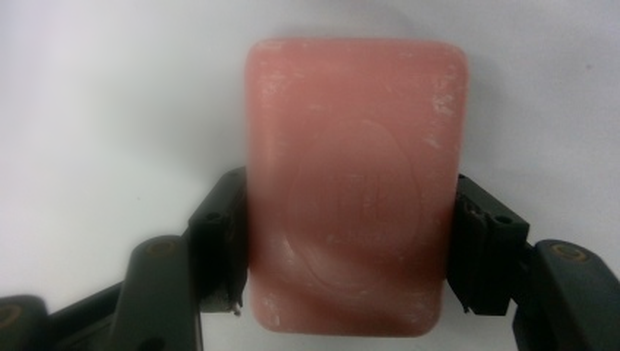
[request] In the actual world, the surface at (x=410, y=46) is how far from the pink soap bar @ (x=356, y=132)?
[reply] around 2.0 cm
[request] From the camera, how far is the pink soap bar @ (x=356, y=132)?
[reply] around 6.4 cm
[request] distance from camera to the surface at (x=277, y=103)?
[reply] around 6.5 cm
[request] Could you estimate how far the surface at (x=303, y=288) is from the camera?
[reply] around 7.4 cm
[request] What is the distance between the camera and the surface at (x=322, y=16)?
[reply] around 9.5 cm
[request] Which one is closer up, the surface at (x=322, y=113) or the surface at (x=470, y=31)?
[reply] the surface at (x=322, y=113)
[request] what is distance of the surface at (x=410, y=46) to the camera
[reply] around 6.3 cm
